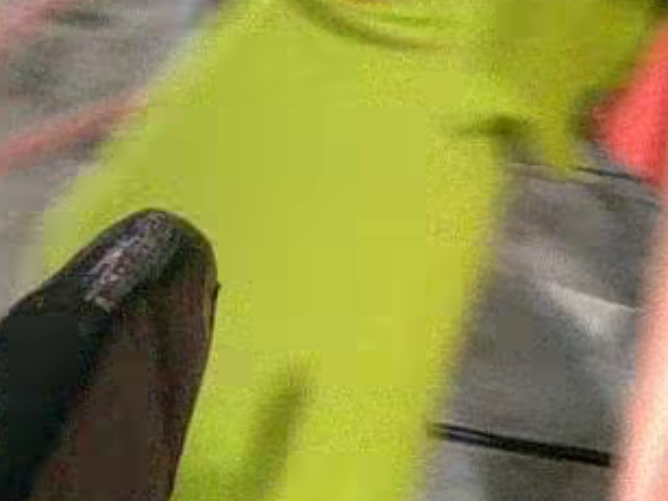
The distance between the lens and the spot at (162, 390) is 89 millimeters.
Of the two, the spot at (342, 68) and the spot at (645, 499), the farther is the spot at (645, 499).
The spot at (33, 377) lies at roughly 70 millimeters from the camera.
